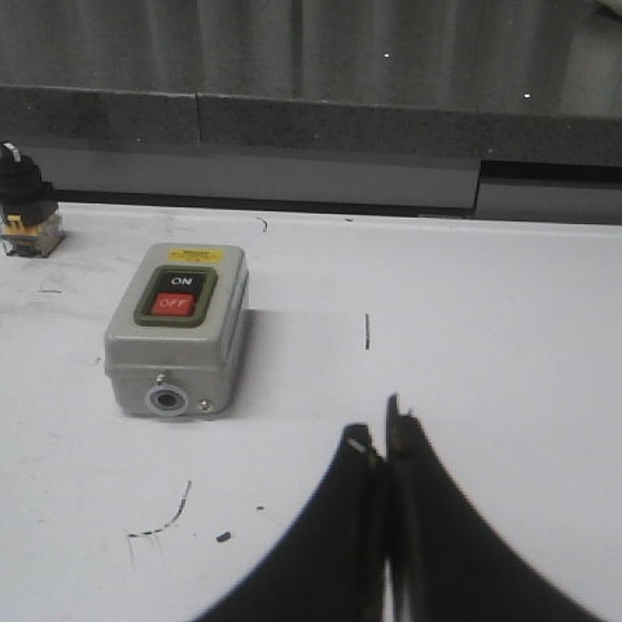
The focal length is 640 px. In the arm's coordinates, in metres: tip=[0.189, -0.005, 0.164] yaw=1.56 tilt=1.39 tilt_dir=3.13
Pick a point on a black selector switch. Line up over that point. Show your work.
Black selector switch: at (23, 205)
Where the gripper would land: below the image
Error right in the image ≈ -0.236 m
Error up in the image ≈ 0.315 m
Image right, in the arm's axes = (cos(yaw), sin(yaw)) = (cos(1.56), sin(1.56)) = (0.011, 1.000)
Image up, in the arm's axes = (-sin(yaw), cos(yaw)) = (-1.000, 0.011)
Move = error right × image right + error up × image up = -0.236 × (0.011, 1.000) + 0.315 × (-1.000, 0.011) = (-0.318, -0.233) m
Target = tip + move = (0.189, -0.005) + (-0.318, -0.233) = (-0.129, -0.238) m
Length of the move = √((-0.318)² + (-0.233)²) = 0.394 m
Lined up already (within 0.02 m)? 0.394 ≥ 0.02, so no
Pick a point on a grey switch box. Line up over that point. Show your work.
Grey switch box: at (179, 329)
Where the gripper would land: below the image
Error right in the image ≈ -0.095 m
Error up in the image ≈ 0.171 m
Image right, in the arm's axes = (cos(yaw), sin(yaw)) = (cos(1.56), sin(1.56)) = (0.011, 1.000)
Image up, in the arm's axes = (-sin(yaw), cos(yaw)) = (-1.000, 0.011)
Move = error right × image right + error up × image up = -0.095 × (0.011, 1.000) + 0.171 × (-1.000, 0.011) = (-0.172, -0.093) m
Target = tip + move = (0.189, -0.005) + (-0.172, -0.093) = (0.017, -0.098) m
Length of the move = √((-0.172)² + (-0.093)²) = 0.196 m
Lined up already (within 0.02 m)? 0.196 ≥ 0.02, so no
